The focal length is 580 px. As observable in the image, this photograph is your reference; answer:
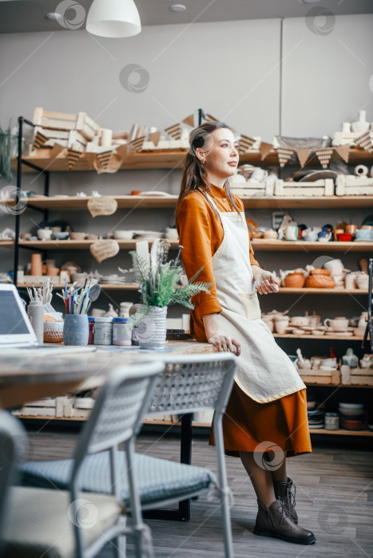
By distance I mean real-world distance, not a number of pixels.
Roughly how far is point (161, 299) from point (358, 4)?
3.63 meters

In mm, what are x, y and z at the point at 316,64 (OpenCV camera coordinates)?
(1026, -1697, 4590)

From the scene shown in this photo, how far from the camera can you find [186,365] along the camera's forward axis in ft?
4.32

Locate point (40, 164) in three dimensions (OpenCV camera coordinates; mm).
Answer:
(-1187, -931, 4730)

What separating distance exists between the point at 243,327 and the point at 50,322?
2.30 ft

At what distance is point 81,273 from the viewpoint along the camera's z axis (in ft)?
15.3

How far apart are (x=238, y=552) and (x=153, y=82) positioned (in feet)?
12.5

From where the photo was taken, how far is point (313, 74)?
459 centimetres

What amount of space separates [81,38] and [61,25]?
0.19 m

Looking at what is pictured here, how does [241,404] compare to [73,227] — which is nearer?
[241,404]

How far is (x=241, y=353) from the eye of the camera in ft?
7.15

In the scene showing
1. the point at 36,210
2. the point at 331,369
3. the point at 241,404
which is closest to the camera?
the point at 241,404

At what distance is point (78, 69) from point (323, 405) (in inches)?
134

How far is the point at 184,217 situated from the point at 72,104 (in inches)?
127

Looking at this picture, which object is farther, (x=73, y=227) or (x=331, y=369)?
(x=73, y=227)

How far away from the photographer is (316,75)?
181 inches

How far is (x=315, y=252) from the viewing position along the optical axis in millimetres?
4469

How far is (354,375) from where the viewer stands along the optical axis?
4.02m

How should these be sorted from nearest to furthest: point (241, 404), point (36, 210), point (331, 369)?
1. point (241, 404)
2. point (331, 369)
3. point (36, 210)

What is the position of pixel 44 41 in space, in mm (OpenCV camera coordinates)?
(-1244, -2078, 5094)

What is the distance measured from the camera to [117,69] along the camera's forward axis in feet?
16.1

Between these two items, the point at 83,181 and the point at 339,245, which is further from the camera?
the point at 83,181

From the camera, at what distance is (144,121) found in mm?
4805
